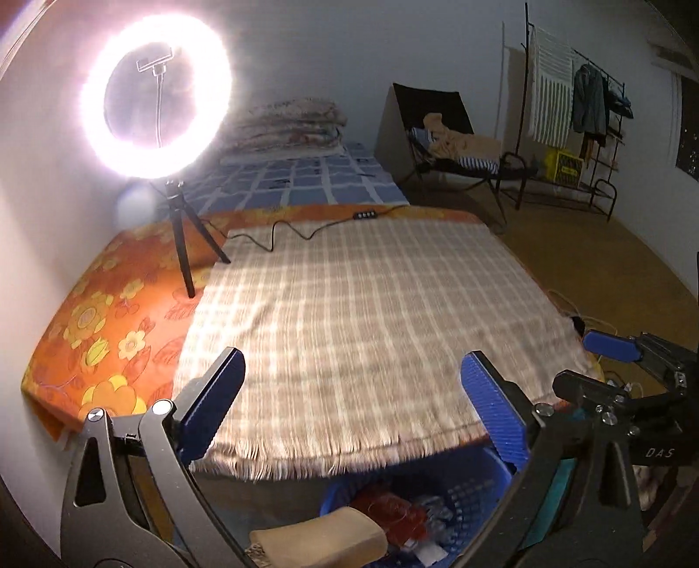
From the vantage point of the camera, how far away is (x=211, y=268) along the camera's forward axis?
491 mm

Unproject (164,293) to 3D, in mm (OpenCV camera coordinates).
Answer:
(-361, 33, 432)

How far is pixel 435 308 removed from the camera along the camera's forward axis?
0.41m

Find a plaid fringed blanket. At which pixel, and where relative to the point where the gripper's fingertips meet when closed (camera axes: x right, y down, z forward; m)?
(363, 319), offset (0.019, 0.028, 0.261)

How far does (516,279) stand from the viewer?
489mm

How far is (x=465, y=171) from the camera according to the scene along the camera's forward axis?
1074 millimetres

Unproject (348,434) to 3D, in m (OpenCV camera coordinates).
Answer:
(-0.002, 0.171, 0.257)

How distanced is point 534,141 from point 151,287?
2315 mm

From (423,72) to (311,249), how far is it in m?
1.78

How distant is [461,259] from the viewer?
0.53m

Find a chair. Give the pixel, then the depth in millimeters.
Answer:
[440,103], 1504 millimeters

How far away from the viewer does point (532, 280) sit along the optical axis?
19.27 inches

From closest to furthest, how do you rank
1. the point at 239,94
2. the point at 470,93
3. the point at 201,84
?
the point at 201,84, the point at 239,94, the point at 470,93

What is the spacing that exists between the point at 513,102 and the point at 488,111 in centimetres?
29.1

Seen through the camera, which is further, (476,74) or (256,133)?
(476,74)

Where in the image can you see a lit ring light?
[156, 97]

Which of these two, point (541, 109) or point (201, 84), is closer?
point (201, 84)

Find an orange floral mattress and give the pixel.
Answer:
(110, 314)

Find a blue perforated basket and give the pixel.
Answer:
(476,494)

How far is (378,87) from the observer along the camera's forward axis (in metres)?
1.52

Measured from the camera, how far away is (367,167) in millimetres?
1141

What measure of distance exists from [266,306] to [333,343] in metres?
0.13
